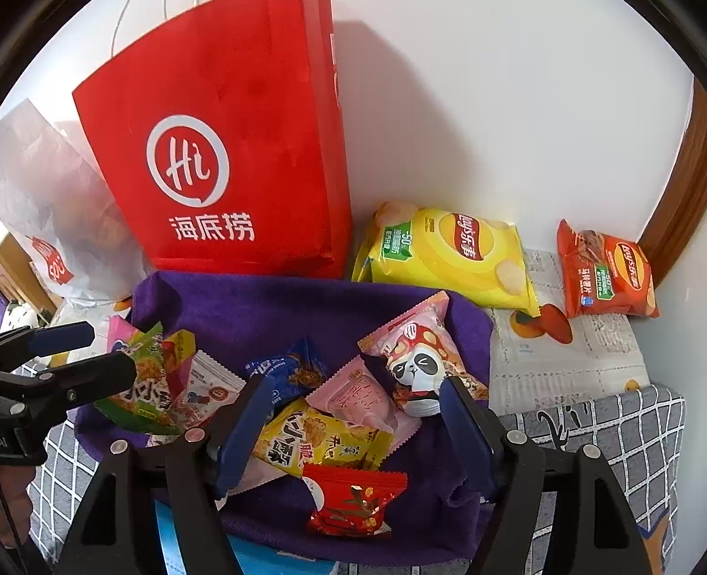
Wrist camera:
Operator: What distance separates the red packet seen at x=355, y=498 from the camera? Answer in inches.
Robot: 4.6 in
Operator: Find the distance between the blue packet seen at x=291, y=370 and the red packet seen at x=355, y=498. Answer in inches.
Robot: 4.3 in
Operator: How far back from the lens is the surface at x=225, y=128? Answer in inches.
Robot: 6.0 in
Operator: Which one is closer up, the yellow packet seen at x=323, y=443 or the blue packet seen at x=291, y=370?
Robot: the yellow packet
Operator: Camera-to-surface at x=225, y=362 range? Answer in inches.
Robot: 8.9 in
Operator: Given the yellow chip bag seen at x=451, y=255 and the red paper bag seen at x=222, y=168, return the one closer to the camera.
Robot: the red paper bag
